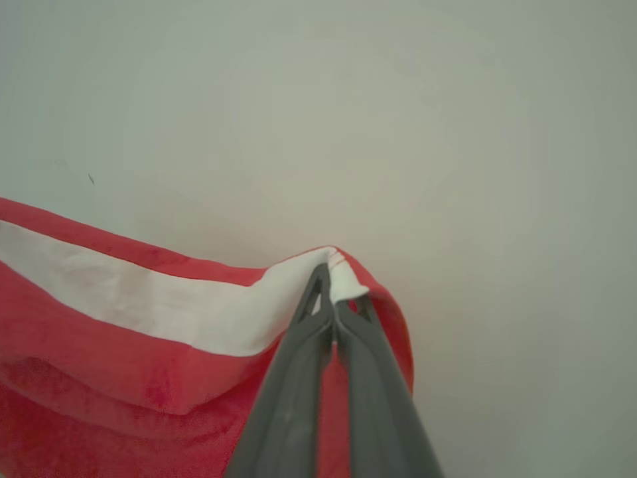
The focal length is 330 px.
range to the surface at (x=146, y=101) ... 29 cm.
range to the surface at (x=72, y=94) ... 32 cm.
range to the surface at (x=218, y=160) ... 28 cm.
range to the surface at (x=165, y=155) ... 30 cm.
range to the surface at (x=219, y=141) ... 27 cm.
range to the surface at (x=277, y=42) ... 23 cm.
